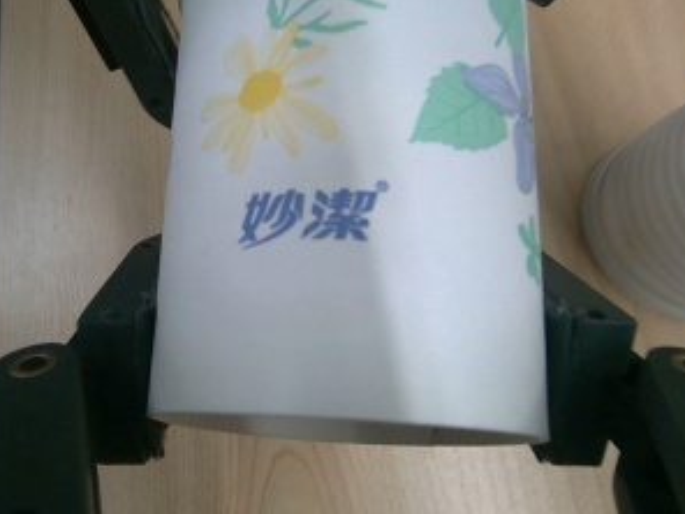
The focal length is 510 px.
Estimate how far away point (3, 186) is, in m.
0.193
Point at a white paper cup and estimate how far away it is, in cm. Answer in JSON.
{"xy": [350, 325], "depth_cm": 5.9}
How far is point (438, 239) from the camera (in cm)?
6.2
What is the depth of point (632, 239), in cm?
16.6
